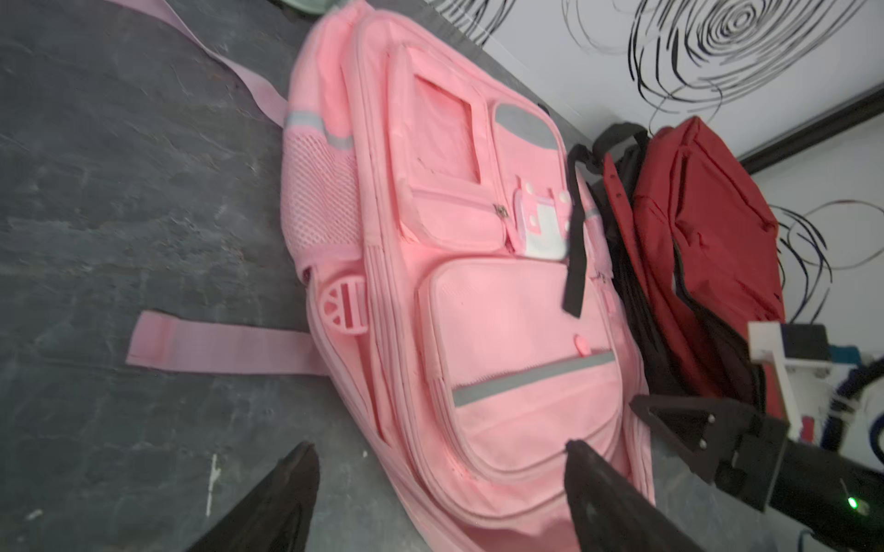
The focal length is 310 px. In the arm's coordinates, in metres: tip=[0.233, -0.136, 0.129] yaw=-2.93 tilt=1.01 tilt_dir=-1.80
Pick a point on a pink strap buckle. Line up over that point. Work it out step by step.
Pink strap buckle: at (342, 301)
Spot straight below the gripper: (324, 436)
Offset right in the picture ≈ -0.012 m, ignoring height (the point only appears right of the landing spot because of the viewpoint)
Offset up in the picture ≈ 0.067 m
Picture right, in the arm's axes = (cos(yaw), sin(yaw)) = (cos(-2.93), sin(-2.93)) = (-0.978, -0.210)
Picture up, in the arm's axes = (-sin(yaw), cos(yaw)) = (0.210, -0.978)
Move = offset right × picture right + offset up × picture up = -0.012 × (-0.978, -0.210) + 0.067 × (0.210, -0.978) = (0.026, -0.063) m
Goal = tip + move = (0.233, -0.136) + (0.026, -0.063) = (0.259, -0.199) m
Length of the move = √(0.026² + (-0.063)²) = 0.068 m
Lined up before moving (within 0.02 m)? 0.068 ≥ 0.02, so no
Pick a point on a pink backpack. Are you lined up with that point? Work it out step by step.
Pink backpack: at (428, 198)
Spot straight below the gripper: (324, 436)
Offset right in the picture ≈ 0.035 m
Offset up in the picture ≈ 0.144 m
Picture right, in the arm's axes = (cos(yaw), sin(yaw)) = (cos(-2.93), sin(-2.93)) = (-0.978, -0.210)
Picture up, in the arm's axes = (-sin(yaw), cos(yaw)) = (0.210, -0.978)
Move = offset right × picture right + offset up × picture up = 0.035 × (-0.978, -0.210) + 0.144 × (0.210, -0.978) = (-0.004, -0.148) m
Goal = tip + move = (0.233, -0.136) + (-0.004, -0.148) = (0.229, -0.284) m
Length of the move = √((-0.004)² + (-0.148)²) = 0.148 m
Lined up (within 0.02 m)? 0.148 ≥ 0.02, so no
